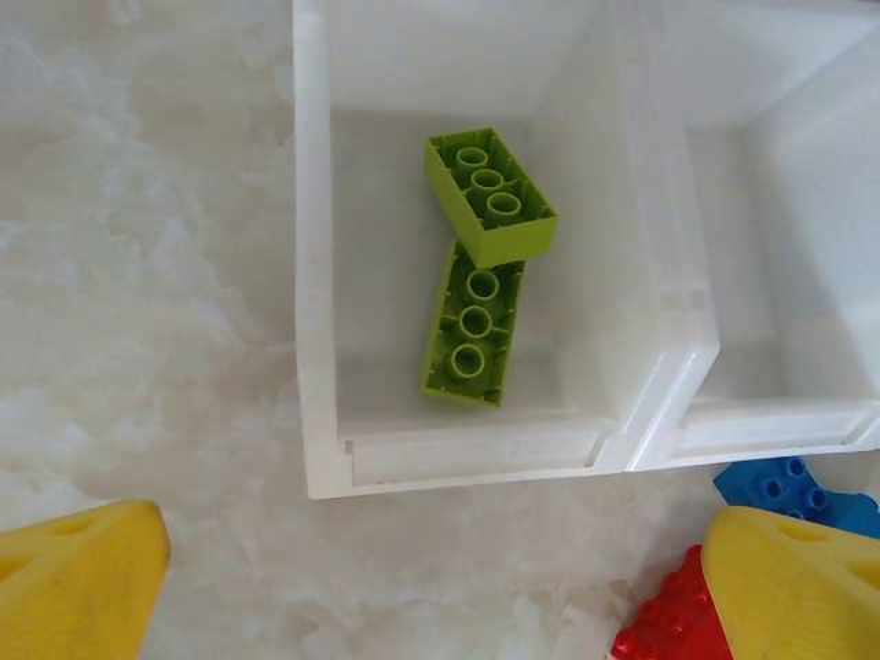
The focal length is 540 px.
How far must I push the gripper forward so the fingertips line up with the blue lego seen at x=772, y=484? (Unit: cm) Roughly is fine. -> 11 centimetres
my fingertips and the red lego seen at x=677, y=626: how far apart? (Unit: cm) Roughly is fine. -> 17 centimetres
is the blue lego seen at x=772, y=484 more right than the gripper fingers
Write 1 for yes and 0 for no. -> 1
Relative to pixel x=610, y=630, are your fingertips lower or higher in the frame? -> Higher
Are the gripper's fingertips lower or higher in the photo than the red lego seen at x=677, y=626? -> Higher
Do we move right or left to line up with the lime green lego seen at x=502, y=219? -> Right
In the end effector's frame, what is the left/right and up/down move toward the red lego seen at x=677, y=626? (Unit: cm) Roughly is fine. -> 9 centimetres to the right, 12 centimetres down
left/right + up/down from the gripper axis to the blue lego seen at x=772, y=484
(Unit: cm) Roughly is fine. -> 15 centimetres to the right, 9 centimetres down
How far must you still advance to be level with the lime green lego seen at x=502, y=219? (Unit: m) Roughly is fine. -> 0.14 metres
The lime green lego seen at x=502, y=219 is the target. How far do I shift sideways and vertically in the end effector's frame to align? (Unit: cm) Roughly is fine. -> 3 centimetres to the right, 2 centimetres up
